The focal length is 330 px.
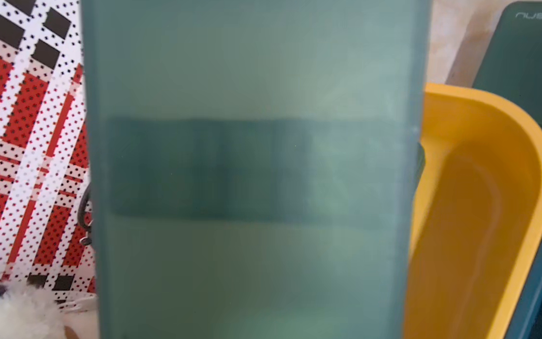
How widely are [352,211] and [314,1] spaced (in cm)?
3.9

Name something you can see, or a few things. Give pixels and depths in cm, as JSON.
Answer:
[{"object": "green case", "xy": [251, 221], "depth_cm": 7.0}]

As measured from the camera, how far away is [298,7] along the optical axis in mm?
67

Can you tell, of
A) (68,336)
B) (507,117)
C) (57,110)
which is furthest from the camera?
(57,110)

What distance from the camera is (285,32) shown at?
2.65 inches

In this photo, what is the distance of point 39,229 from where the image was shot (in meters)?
0.341

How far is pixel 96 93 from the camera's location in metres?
0.067

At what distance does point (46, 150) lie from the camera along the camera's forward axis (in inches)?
13.17

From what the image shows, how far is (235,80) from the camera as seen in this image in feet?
0.222

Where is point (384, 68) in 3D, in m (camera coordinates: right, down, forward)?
(0.022, -0.018, 0.068)

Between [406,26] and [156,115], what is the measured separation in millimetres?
51

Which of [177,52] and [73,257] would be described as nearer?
[177,52]

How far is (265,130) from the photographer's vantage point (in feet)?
0.225

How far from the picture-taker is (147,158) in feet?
0.222

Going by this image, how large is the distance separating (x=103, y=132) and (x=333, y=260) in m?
0.055

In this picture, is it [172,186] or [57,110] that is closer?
[172,186]

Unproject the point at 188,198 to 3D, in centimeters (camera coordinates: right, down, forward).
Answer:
(-1.8, 0.6, 6.9)
